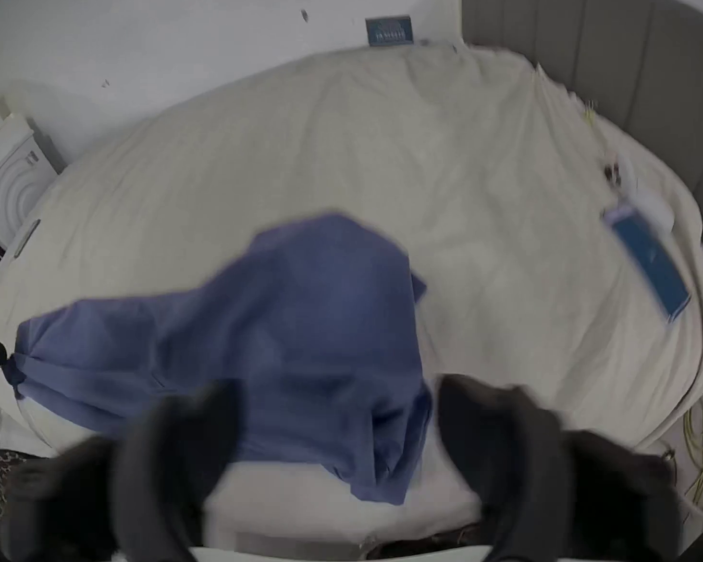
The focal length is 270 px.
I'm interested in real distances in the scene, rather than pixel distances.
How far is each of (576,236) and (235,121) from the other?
615 millimetres

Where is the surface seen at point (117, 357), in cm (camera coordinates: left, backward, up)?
(25.8, -22.3, -9.2)

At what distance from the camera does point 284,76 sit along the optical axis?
62.8 centimetres

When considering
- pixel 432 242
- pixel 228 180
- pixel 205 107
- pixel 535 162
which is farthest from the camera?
pixel 205 107

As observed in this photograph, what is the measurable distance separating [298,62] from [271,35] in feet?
0.60

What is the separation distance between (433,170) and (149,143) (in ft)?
2.43

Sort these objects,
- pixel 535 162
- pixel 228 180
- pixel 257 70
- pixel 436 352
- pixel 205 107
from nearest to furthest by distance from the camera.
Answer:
pixel 436 352, pixel 535 162, pixel 228 180, pixel 205 107, pixel 257 70

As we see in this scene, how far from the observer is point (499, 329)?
0.653ft

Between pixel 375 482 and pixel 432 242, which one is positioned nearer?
pixel 375 482

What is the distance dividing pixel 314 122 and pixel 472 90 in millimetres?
302

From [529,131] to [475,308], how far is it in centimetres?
30.1

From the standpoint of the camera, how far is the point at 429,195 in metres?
0.28

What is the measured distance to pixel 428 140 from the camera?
32.8 centimetres

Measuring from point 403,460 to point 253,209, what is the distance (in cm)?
30.1

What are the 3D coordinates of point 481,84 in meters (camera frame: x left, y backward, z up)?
(-0.260, -0.401, 0.375)

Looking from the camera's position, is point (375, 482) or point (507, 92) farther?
point (507, 92)

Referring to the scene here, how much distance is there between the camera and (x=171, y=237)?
313 millimetres

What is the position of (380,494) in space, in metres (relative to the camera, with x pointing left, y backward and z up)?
(-0.021, -0.152, -0.148)

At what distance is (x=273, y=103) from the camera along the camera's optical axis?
0.49 meters

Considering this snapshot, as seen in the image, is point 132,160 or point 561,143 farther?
point 132,160

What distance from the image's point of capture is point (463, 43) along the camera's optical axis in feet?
1.88

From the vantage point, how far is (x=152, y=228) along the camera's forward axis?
0.33 meters

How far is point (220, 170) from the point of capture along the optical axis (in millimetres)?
373
